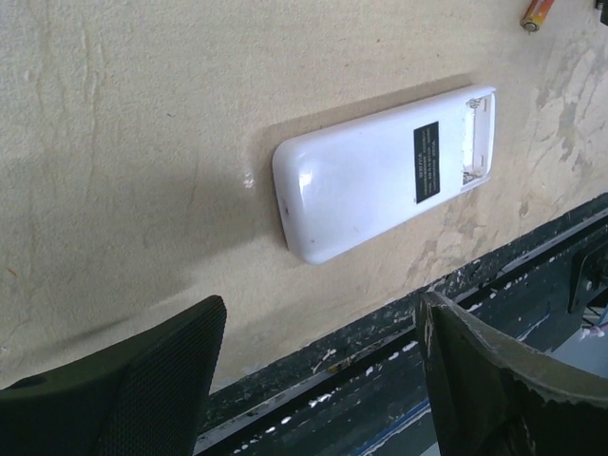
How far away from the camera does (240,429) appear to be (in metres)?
0.206

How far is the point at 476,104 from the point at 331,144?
0.093 meters

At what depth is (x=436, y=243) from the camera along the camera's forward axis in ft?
0.804

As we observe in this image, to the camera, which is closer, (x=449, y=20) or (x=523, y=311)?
(x=449, y=20)

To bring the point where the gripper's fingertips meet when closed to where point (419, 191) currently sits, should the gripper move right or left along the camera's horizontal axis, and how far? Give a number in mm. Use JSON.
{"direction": "right", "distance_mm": 48}

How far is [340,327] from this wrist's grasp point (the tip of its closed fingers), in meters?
0.079

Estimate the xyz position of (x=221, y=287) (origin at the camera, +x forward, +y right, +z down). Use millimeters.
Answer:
(172, -33, 24)

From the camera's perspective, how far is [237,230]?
0.168 metres

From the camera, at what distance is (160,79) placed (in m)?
0.135

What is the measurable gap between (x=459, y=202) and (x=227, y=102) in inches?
6.23

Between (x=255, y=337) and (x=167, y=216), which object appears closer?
(x=167, y=216)

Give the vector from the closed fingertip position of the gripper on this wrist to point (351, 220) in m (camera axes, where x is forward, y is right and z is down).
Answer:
(0.027, 0.013, -0.029)

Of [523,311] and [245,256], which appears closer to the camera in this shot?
[245,256]

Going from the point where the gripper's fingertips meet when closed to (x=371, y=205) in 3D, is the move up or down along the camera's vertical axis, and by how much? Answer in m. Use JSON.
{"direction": "up", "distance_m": 0.035}

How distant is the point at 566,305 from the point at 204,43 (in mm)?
414

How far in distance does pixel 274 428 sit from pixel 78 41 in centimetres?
18.7

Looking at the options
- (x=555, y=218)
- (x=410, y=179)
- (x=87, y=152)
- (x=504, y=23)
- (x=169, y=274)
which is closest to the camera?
(x=87, y=152)

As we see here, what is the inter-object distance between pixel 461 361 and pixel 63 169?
125 millimetres

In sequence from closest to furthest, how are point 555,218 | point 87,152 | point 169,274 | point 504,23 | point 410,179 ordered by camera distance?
point 87,152
point 169,274
point 410,179
point 504,23
point 555,218

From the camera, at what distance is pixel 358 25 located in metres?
0.167

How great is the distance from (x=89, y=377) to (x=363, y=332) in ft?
0.578

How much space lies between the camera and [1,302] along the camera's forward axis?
13.2cm

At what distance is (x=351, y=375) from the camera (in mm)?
237

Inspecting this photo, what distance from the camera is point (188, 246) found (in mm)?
159

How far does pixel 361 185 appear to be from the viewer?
172 mm

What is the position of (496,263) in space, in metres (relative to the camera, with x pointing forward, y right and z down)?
(0.298, 0.147, 0.027)

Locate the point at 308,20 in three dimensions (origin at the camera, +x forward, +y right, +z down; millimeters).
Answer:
(155, 2, -79)
